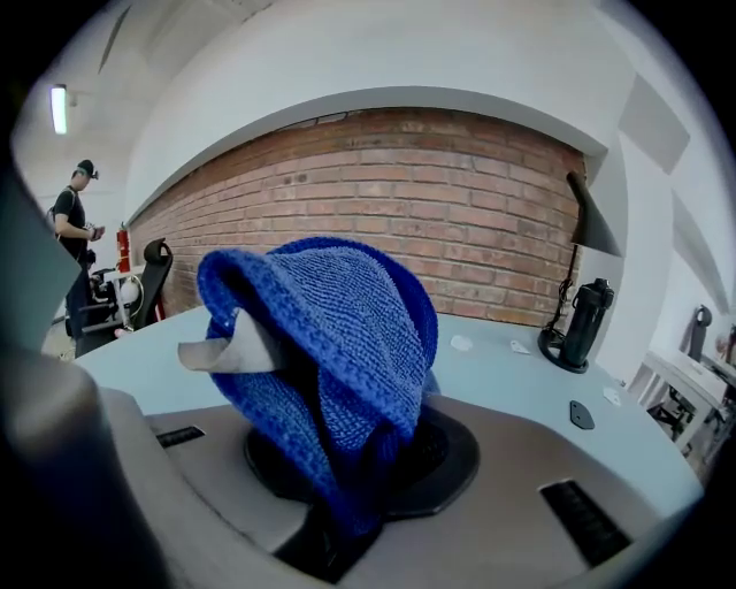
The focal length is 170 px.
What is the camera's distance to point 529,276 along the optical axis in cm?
44.9

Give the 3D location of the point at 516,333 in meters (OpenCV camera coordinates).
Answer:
(0.449, 0.120, 0.426)

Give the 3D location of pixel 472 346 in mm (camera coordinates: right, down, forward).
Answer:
(244, 126, 366)

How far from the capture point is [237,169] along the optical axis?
62.1 cm

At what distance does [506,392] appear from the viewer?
223 millimetres

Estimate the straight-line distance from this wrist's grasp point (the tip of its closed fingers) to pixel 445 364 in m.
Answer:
0.268

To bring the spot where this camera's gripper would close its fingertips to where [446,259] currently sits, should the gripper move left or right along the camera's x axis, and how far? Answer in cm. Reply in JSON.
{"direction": "right", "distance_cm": 25.1}

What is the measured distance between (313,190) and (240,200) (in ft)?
1.375

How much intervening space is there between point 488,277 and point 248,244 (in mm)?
974

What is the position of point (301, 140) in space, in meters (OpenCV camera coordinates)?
(-0.260, -0.595, 0.521)

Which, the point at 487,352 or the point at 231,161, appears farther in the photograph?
the point at 231,161

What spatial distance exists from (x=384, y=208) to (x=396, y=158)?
17.4 cm

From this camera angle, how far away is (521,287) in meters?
0.465

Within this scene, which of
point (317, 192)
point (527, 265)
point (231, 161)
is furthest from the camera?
point (231, 161)

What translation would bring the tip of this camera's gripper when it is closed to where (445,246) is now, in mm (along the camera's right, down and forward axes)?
(245, -198, 397)

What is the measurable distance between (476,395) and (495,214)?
50.6cm

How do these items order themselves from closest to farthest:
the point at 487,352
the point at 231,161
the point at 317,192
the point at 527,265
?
the point at 487,352 → the point at 527,265 → the point at 317,192 → the point at 231,161

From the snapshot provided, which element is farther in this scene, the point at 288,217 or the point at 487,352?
the point at 288,217

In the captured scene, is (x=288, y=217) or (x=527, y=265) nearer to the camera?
(x=527, y=265)

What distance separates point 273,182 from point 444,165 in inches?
25.60

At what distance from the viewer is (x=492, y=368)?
287 mm

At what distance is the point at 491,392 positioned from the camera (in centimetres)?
22.9

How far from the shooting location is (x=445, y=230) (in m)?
0.492

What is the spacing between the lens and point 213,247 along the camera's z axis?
2.542ft

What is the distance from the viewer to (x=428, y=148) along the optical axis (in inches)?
17.21

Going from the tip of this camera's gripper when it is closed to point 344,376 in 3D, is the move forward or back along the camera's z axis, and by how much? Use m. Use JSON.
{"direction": "back", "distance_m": 0.054}

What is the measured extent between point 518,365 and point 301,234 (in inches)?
29.92
